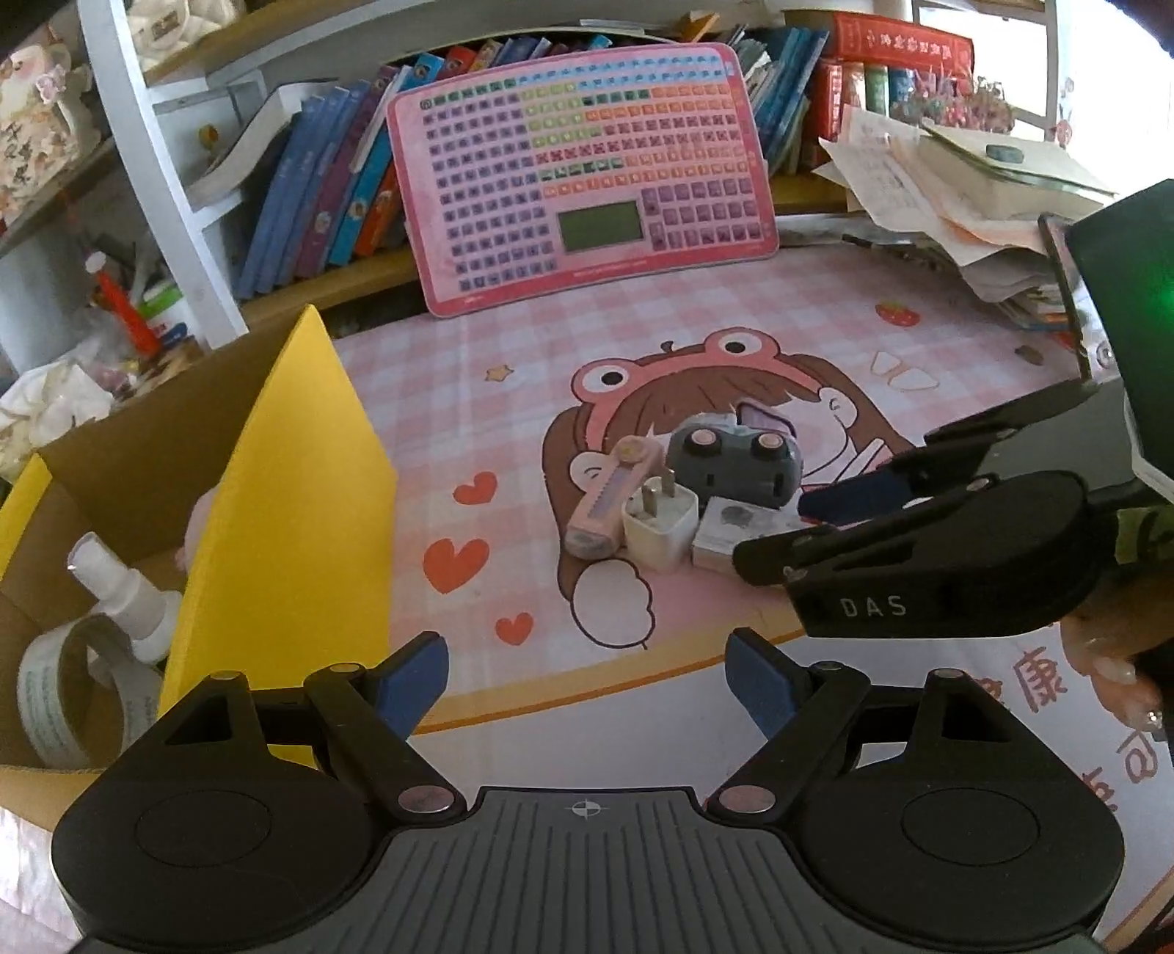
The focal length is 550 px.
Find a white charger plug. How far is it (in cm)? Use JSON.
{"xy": [659, 525], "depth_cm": 22.3}
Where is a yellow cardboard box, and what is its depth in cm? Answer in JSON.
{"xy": [294, 514], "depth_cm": 17.6}
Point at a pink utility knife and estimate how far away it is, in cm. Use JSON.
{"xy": [610, 496], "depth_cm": 25.2}
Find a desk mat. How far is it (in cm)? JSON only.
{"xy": [470, 412], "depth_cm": 33.8}
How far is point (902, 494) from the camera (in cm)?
18.6
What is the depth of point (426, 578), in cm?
25.4
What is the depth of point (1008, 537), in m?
0.096
